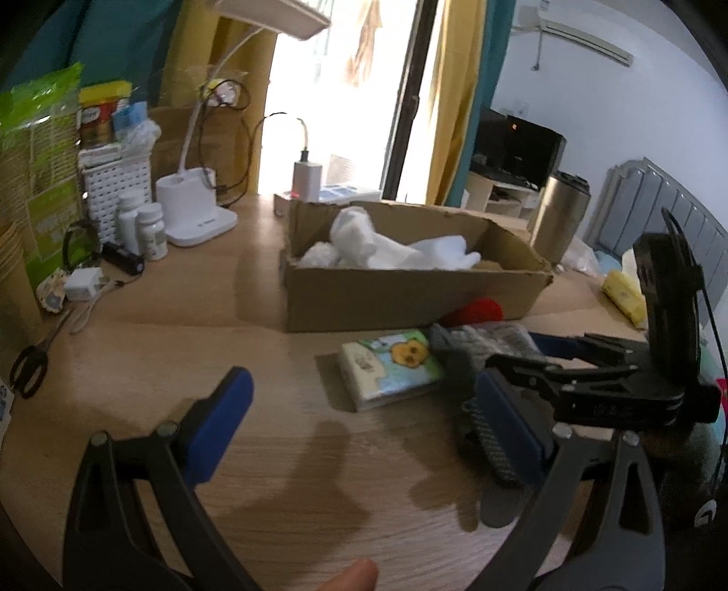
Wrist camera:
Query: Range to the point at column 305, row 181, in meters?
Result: roughly 0.362 meters
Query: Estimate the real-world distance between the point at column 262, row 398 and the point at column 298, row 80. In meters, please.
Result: roughly 1.589 meters
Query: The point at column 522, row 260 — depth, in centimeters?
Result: roughly 28.5 centimeters
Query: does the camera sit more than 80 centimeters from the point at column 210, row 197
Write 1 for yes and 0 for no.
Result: 0
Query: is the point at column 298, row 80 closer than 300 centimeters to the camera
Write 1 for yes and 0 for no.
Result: 1
